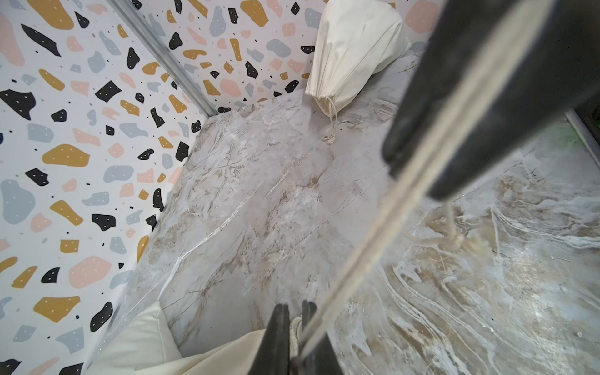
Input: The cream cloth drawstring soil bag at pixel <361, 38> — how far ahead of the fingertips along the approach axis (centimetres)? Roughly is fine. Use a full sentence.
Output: Counting only the direction the gripper points, the cream cloth drawstring soil bag is ahead of the jaw tips by 39cm.
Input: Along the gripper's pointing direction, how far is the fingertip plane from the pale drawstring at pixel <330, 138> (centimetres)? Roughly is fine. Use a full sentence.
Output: Along the tool axis, the pale drawstring at pixel <330, 138> sits beyond the tool tip by 34cm.
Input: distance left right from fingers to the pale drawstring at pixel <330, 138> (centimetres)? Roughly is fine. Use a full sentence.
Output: Measured left/right from the fingertips, the pale drawstring at pixel <330, 138> sits 6cm to the right.
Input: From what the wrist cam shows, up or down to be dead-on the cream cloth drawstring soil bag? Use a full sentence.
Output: In the wrist camera image, pointing straight at the cream cloth drawstring soil bag requires the gripper to move up.
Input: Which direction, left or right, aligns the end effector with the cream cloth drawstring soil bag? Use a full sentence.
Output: Measured against the claw, the cream cloth drawstring soil bag lies right.
